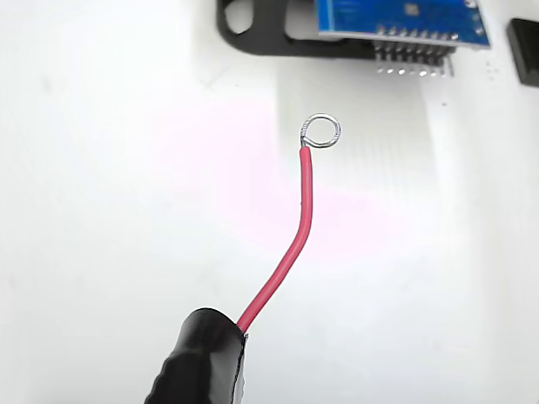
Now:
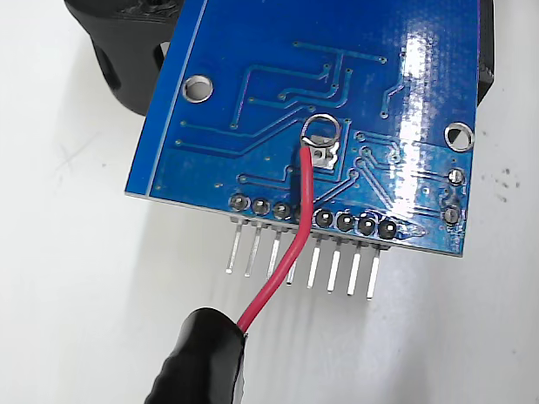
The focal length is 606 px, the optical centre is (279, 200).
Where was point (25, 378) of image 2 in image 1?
[203, 229]
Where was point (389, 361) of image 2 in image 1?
[453, 169]
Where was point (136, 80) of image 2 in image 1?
[260, 22]
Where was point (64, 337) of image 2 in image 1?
[231, 193]
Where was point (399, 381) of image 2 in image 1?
[463, 180]
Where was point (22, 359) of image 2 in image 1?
[198, 216]
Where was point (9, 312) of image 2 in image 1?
[180, 187]
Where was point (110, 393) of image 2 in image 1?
[277, 221]
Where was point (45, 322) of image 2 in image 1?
[214, 186]
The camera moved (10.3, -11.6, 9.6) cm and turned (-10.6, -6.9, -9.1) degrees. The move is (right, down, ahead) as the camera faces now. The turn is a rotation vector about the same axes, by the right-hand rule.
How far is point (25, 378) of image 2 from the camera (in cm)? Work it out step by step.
Same point in image 1: (203, 229)
Lens distortion: too large to triangulate
Depth ≈ 21.0 cm
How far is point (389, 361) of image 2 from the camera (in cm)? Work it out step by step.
Same point in image 1: (453, 169)
Lens distortion: too large to triangulate
Depth ≈ 21.0 cm
